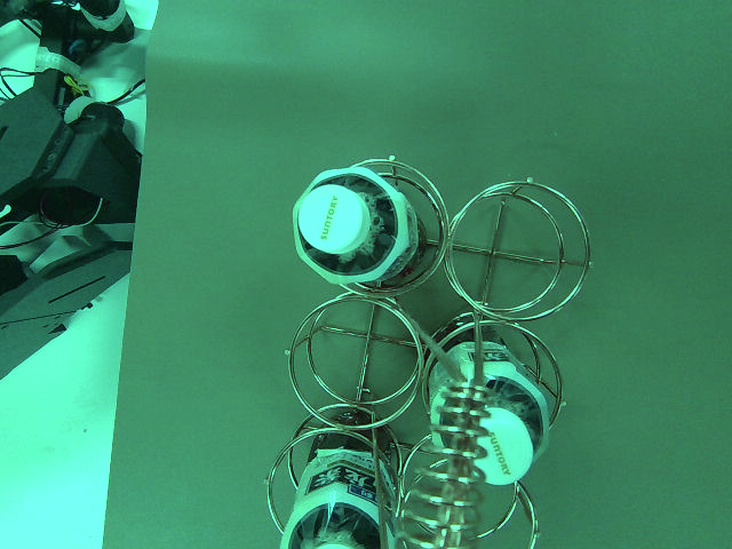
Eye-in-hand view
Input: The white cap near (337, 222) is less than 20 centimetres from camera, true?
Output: No
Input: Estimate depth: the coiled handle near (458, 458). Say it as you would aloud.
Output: Twenty-six centimetres
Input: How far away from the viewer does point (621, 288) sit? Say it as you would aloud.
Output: Forty-four centimetres
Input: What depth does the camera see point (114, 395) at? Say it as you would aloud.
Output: Fifty-eight centimetres
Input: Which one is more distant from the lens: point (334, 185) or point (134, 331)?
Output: Point (134, 331)
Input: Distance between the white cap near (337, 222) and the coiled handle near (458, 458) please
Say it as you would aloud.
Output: Thirteen centimetres
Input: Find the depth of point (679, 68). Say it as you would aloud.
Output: Forty-three centimetres
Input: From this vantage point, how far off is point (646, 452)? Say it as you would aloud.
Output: Forty-four centimetres
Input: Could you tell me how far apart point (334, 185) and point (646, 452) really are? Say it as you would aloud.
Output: Thirty-six centimetres
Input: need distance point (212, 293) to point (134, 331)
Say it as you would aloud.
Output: Eight centimetres
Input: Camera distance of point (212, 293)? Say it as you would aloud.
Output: Forty-six centimetres
